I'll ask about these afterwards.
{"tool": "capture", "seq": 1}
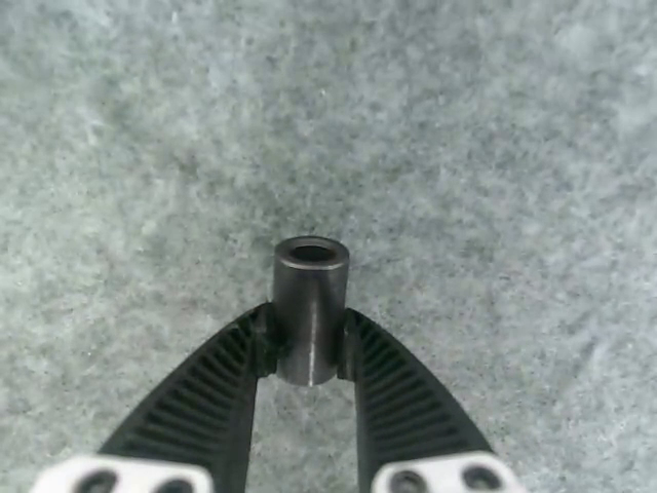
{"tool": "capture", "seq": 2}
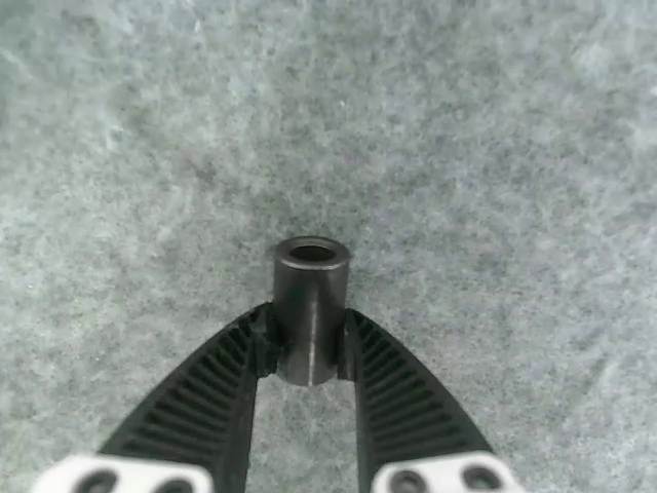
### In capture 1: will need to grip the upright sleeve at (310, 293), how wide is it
18mm.

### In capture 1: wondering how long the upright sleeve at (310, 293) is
40mm.

